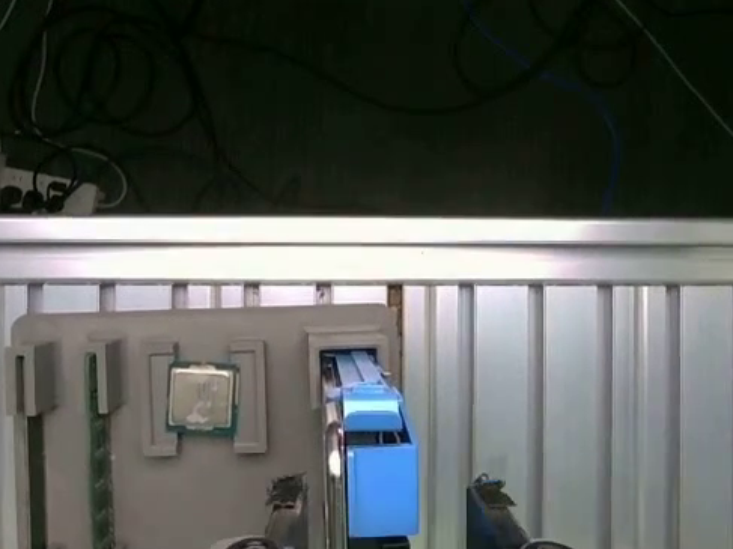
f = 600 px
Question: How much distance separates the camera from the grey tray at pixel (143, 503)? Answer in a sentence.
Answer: It's roughly 311 millimeters from the lens.

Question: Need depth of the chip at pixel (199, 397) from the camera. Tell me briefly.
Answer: Approximately 302 millimeters.

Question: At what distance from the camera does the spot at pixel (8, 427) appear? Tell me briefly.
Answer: About 313 millimeters.

